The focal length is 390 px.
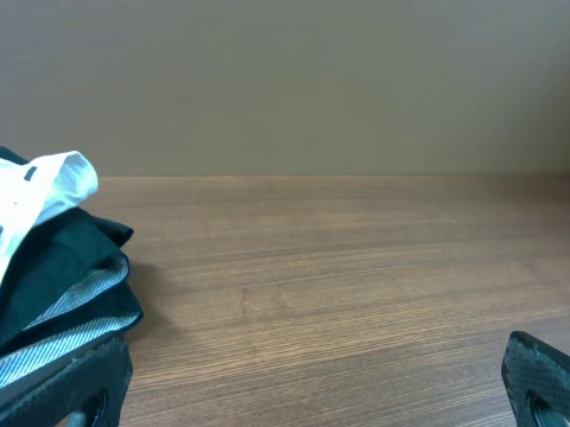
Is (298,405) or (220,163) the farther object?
(220,163)

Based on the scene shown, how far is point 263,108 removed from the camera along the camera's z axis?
582 millimetres

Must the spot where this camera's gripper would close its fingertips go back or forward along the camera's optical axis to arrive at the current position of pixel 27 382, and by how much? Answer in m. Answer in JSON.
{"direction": "back", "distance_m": 0.024}

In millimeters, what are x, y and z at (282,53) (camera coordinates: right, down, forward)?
(-3, -226, 549)

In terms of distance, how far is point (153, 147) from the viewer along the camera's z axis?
575mm

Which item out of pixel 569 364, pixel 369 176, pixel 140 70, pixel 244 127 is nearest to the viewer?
pixel 569 364

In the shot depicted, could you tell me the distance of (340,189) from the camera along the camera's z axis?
0.62 meters

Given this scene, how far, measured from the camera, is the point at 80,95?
1.702 ft

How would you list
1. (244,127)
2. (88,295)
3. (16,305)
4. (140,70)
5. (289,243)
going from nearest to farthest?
(16,305) < (88,295) < (289,243) < (140,70) < (244,127)

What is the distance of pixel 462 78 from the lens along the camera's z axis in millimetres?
633

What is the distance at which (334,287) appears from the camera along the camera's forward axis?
400 millimetres

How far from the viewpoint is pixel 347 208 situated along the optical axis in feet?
1.85

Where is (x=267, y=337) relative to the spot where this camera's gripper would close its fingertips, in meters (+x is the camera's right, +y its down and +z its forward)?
(-0.022, 0.073, 0.239)

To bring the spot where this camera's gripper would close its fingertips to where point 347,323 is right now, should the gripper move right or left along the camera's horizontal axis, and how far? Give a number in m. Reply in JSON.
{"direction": "right", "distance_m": 0.051}

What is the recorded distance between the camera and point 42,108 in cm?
51.7

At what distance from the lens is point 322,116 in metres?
0.61

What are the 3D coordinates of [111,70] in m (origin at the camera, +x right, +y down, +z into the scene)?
(-0.221, -0.183, 0.513)

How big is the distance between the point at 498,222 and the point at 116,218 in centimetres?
54.1

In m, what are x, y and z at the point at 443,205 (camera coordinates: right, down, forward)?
(0.258, -0.013, 0.606)

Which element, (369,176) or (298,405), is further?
(369,176)

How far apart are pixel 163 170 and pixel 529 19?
2.105ft

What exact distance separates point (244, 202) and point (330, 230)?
0.426 ft

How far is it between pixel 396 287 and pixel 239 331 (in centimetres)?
17.6

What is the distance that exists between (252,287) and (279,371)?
10.3 cm

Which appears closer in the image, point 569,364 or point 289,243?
point 569,364

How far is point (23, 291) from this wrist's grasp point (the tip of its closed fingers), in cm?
22.9

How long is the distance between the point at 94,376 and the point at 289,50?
0.54 m
